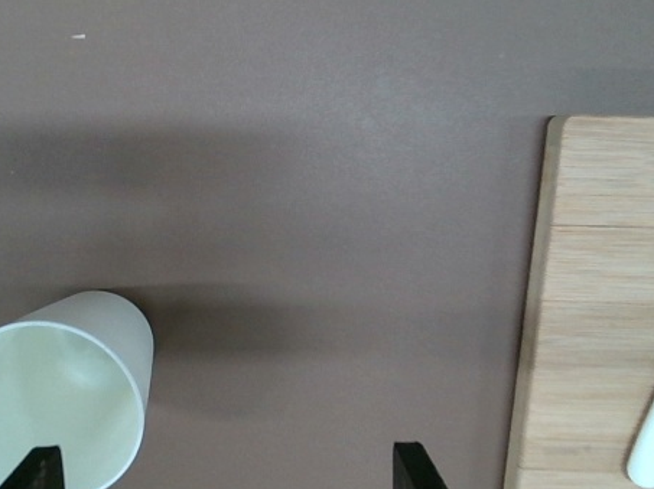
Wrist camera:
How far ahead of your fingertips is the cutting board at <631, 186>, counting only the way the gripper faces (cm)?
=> Something like 10.8 cm.
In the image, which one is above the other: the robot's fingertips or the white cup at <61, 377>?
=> The white cup at <61, 377> appears above the robot's fingertips in the image.
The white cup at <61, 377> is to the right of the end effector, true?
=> nope
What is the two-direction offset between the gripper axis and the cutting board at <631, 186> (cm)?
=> Move 18.6 cm to the right and 7.8 cm up.
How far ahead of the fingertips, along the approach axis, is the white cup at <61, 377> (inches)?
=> About 4.8 in along the axis.
